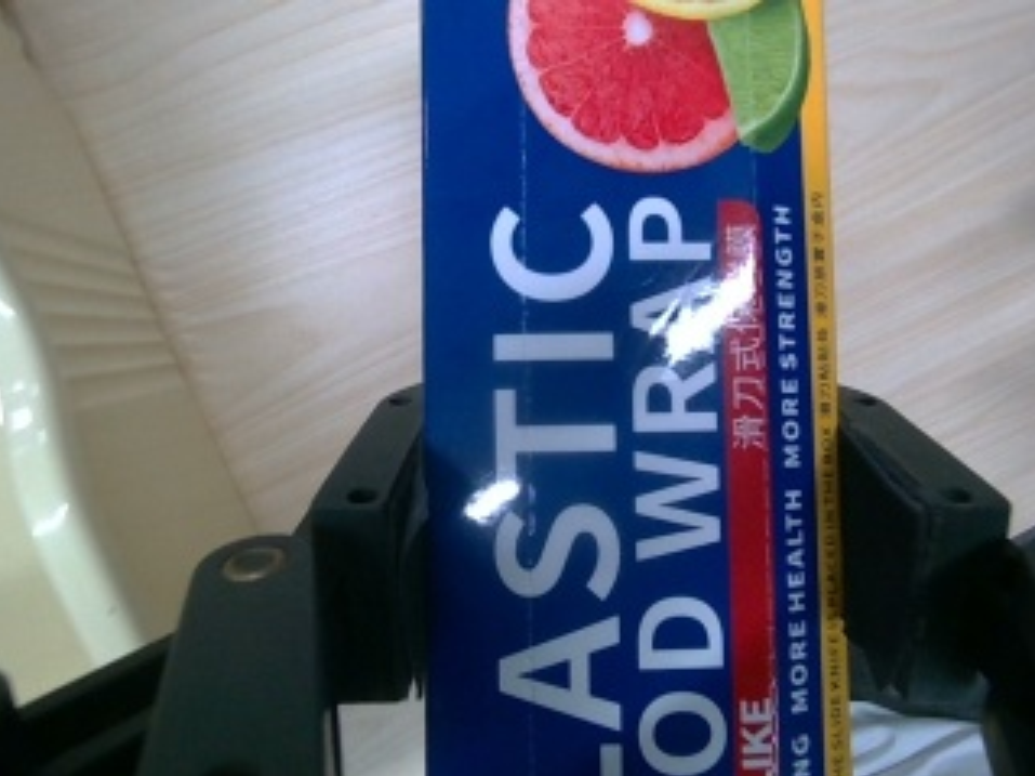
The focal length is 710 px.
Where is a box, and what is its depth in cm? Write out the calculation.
Pixel: (621, 404)
Endpoints: (426, 389), (838, 389)
Apparent span = 838 - 426 = 412 px
True span ≈ 5.1 cm
Distance = focal length * true span / apparent span = 710 * 5.1 / 412 = 8.8 cm
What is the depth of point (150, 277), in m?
0.281
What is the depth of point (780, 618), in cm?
8.5
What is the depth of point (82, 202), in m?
0.246
